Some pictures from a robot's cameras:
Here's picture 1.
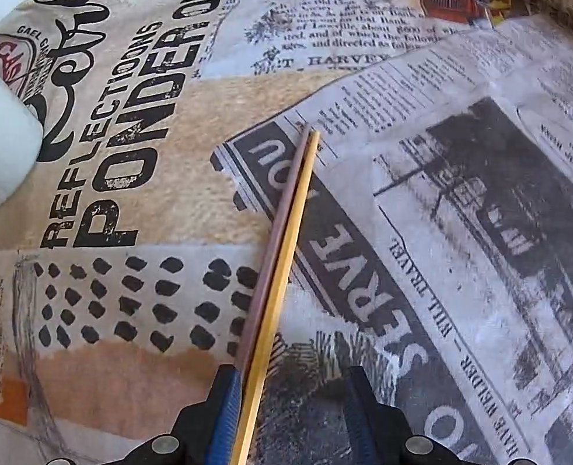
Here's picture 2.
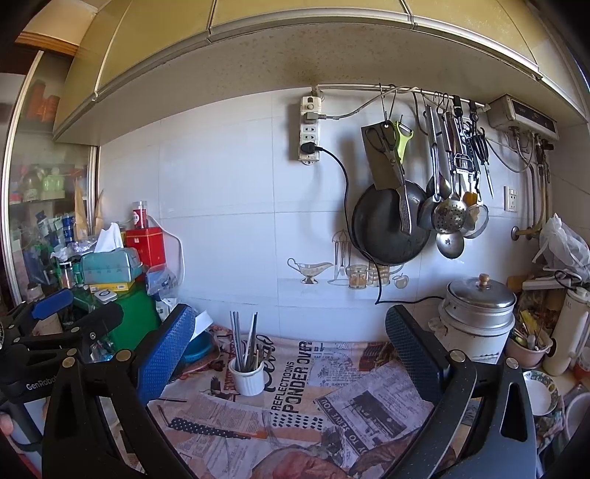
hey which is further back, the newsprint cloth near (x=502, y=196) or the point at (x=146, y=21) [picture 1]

the point at (x=146, y=21)

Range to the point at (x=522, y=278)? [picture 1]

0.124 meters

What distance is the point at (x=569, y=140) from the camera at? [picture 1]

0.152 meters

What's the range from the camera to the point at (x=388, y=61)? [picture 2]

0.381 meters

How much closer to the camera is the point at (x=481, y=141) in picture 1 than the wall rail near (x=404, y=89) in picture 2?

0.292 meters

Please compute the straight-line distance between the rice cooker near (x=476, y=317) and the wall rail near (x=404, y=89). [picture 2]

0.611 meters

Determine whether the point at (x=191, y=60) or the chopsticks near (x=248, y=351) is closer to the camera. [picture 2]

the point at (x=191, y=60)

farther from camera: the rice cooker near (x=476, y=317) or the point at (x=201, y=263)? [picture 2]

the point at (x=201, y=263)

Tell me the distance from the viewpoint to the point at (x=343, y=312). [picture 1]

0.130 meters

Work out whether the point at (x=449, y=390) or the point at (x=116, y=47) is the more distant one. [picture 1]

the point at (x=116, y=47)

